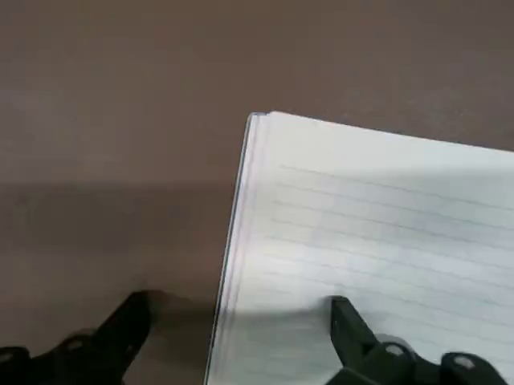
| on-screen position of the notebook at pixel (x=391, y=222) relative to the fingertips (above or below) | above |
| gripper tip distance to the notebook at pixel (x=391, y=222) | 8.0 cm |
